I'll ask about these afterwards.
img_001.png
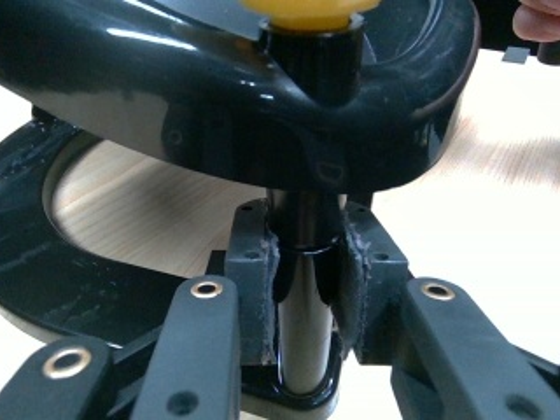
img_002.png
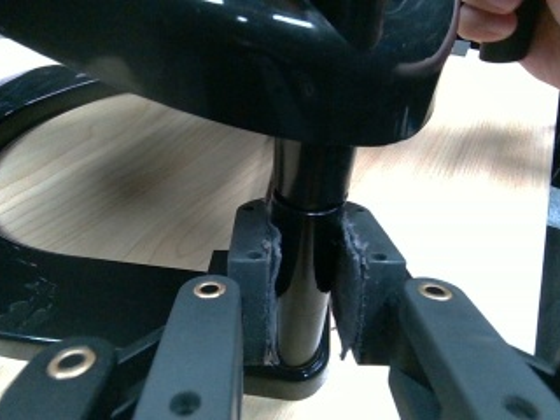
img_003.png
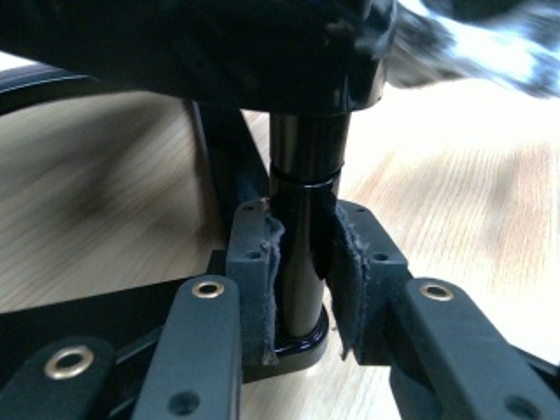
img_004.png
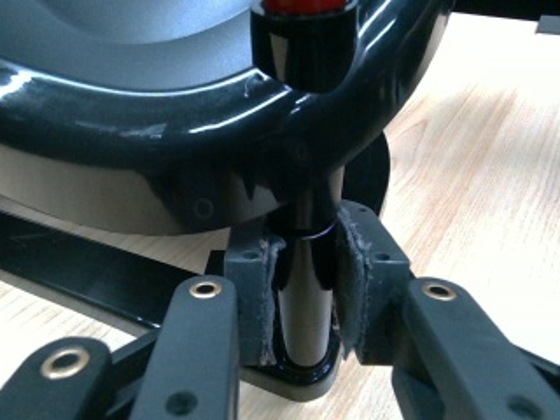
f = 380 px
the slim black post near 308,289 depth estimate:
8.8 centimeters
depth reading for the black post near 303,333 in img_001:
9.7 centimeters
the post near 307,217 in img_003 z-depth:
8.8 centimeters
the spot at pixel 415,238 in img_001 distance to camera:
19.0 centimeters
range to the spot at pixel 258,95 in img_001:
6.1 centimeters
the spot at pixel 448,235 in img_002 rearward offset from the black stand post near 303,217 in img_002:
10.2 centimeters
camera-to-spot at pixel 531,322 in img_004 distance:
14.6 centimeters
